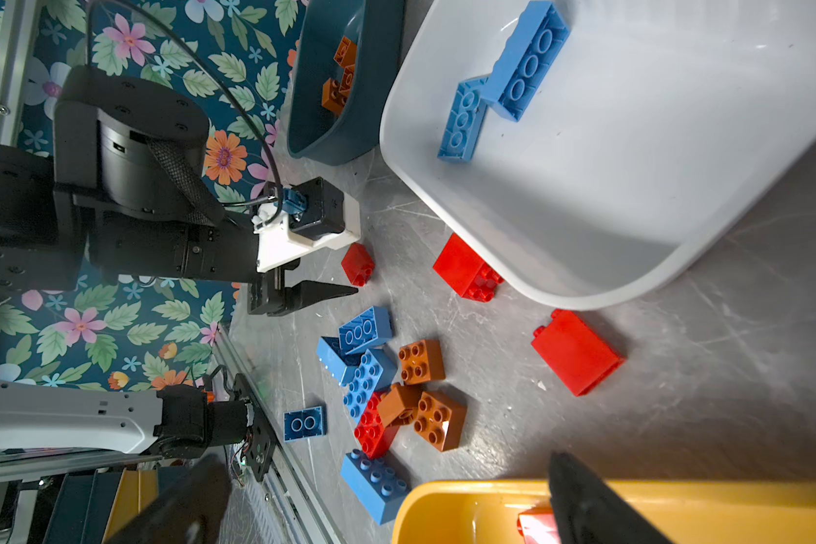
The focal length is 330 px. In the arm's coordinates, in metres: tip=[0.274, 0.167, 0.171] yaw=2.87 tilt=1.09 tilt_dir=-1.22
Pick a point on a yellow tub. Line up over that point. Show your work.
Yellow tub: at (755, 531)
Where the gripper would land: (584, 433)
Gap right in the image: about 0.061 m
Gap up in the image: about -0.034 m
Image right, in the arm's axes = (cos(yaw), sin(yaw)) = (cos(2.87), sin(2.87)) = (-0.963, 0.268)
Image up, in the arm's axes = (-sin(yaw), cos(yaw)) = (-0.268, -0.963)
Move = gap right * image right + gap up * image up = 0.061 * (-0.963, 0.268) + (-0.034) * (-0.268, -0.963) = (-0.050, 0.049) m
Goal = tip + move = (0.274, 0.167) + (-0.050, 0.049) = (0.224, 0.216) m
Length of the move = sqrt((-0.050)^2 + 0.049^2) = 0.070 m
Lined up before the move (within 0.02 m)? 0.070 >= 0.02, so no
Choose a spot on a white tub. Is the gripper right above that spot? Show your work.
White tub: at (683, 100)
Where the gripper would land: (584, 433)
Gap right in the image: about 0.086 m
Gap up in the image: about 0.164 m
Image right, in the arm's axes = (cos(yaw), sin(yaw)) = (cos(2.87), sin(2.87)) = (-0.963, 0.268)
Image up, in the arm's axes = (-sin(yaw), cos(yaw)) = (-0.268, -0.963)
Move = gap right * image right + gap up * image up = 0.086 * (-0.963, 0.268) + 0.164 * (-0.268, -0.963) = (-0.127, -0.135) m
Goal = tip + move = (0.274, 0.167) + (-0.127, -0.135) = (0.147, 0.032) m
Length of the move = sqrt((-0.127)^2 + (-0.135)^2) = 0.185 m
Lined up (within 0.02 m)? 0.185 >= 0.02, so no
